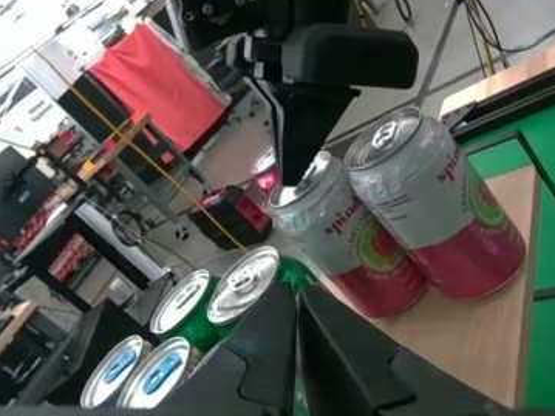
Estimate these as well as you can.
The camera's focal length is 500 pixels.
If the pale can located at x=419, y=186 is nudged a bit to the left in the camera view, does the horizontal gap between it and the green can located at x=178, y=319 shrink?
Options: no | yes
yes
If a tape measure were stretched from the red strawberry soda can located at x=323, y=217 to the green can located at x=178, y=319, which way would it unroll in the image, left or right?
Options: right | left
left
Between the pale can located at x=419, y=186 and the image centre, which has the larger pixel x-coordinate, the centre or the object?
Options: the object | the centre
the object
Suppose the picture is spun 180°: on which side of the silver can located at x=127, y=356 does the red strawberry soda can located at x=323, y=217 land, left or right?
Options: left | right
left
